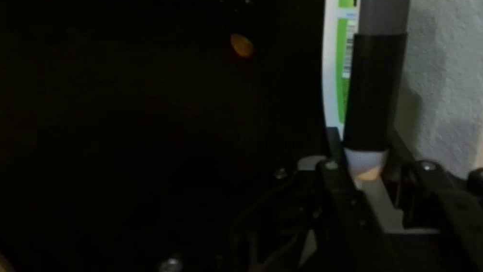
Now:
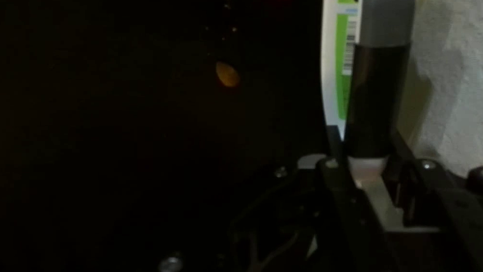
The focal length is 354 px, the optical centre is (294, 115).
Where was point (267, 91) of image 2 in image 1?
[276, 59]
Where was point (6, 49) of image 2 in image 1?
[25, 32]
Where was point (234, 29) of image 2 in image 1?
out of view
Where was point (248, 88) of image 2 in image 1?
[259, 58]
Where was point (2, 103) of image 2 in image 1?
[21, 90]
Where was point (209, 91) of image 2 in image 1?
[223, 63]
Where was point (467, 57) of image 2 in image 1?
[461, 6]
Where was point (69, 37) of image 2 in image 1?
[88, 16]
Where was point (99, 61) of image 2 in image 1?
[118, 39]
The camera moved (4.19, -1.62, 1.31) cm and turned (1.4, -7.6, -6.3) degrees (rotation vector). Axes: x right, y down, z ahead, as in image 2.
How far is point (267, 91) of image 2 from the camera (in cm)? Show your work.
In image 1: (276, 59)
Lens distortion: small
With the camera's turn undone = (276, 59) rotated by (-1.4, 7.6, 6.3) degrees = (329, 69)
Shift in x = 329 - 267 = 62 px
Pixels from centre = 329 - 294 = 35 px
Depth = (focal length * move right - pixels from centre * move ahead) / shift = (354 * 4.19 - 35 * 1.31) / 62 = (1483.26 - 45.85) / 62 = 1437.41 / 62 = 23.2 cm
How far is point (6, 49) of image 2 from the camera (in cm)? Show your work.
In image 1: (25, 32)
Lens distortion: small
With the camera's turn undone = (25, 32) rotated by (-1.4, 7.6, 6.3) degrees = (103, 24)
Shift in x = 103 - 6 = 97 px
Pixels from centre = 103 - 294 = -191 px
Depth = (focal length * move right - pixels from centre * move ahead) / shift = (354 * 4.19 - (-191) * 1.31) / 97 = (1483.26 - (-250.21)) / 97 = 1733.47 / 97 = 17.9 cm
